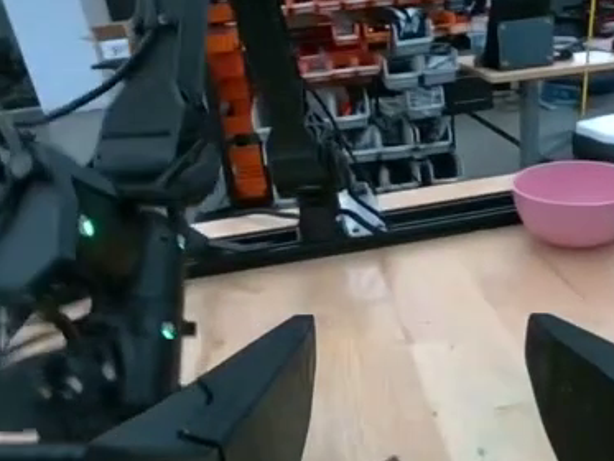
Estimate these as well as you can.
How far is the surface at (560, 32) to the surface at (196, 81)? 224.3 centimetres.
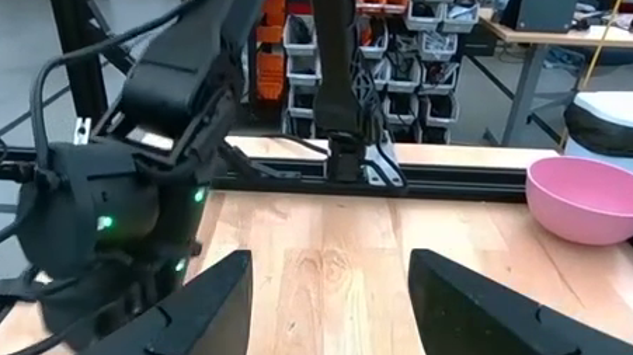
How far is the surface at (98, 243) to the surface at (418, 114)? 217.5 centimetres.
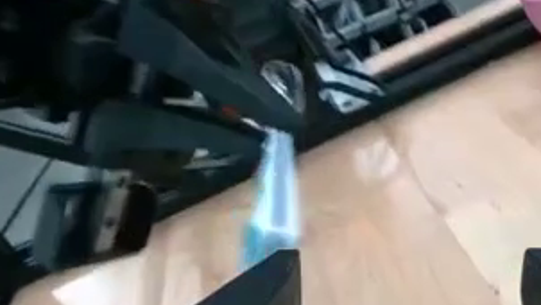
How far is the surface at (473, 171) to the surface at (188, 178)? 30.3 centimetres.
